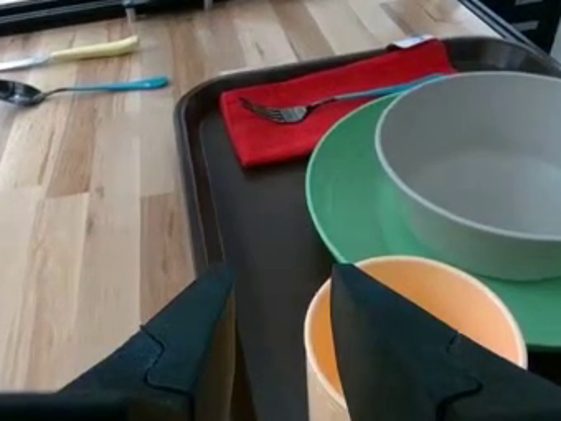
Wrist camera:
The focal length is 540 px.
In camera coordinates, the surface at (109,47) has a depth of 0.64 meters.
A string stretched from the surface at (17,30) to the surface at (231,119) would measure 0.43 meters.
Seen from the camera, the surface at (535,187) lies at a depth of 0.40 meters.
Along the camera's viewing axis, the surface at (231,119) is 0.50 meters out.
